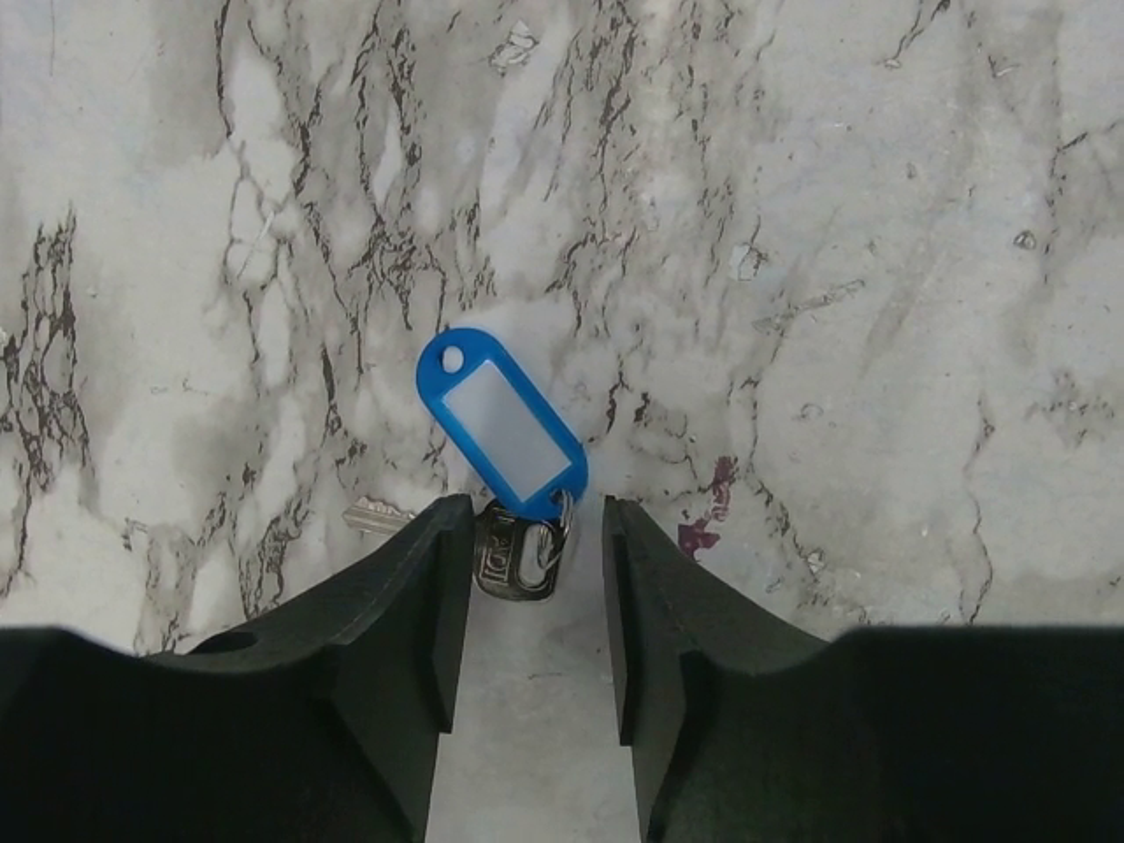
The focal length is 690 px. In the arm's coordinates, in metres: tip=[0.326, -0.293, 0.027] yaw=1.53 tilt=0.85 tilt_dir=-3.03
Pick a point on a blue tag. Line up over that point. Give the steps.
Blue tag: at (478, 394)
Spot straight below the gripper: (542, 512)
Error right in the image ~ -0.015 m
Error up in the image ~ 0.027 m
Image right, in the arm's axes = (cos(yaw), sin(yaw)) = (cos(1.53), sin(1.53)) = (0.041, 0.999)
Image up, in the arm's axes = (-sin(yaw), cos(yaw)) = (-0.999, 0.041)
Move = error right * image right + error up * image up = -0.015 * (0.041, 0.999) + 0.027 * (-0.999, 0.041) = (-0.028, -0.014) m
Target = tip + move = (0.326, -0.293) + (-0.028, -0.014) = (0.298, -0.307) m
Distance to move = sqrt((-0.028)**2 + (-0.014)**2) = 0.031 m
Already lined up (within 0.02 m)? 0.031 >= 0.02, so no
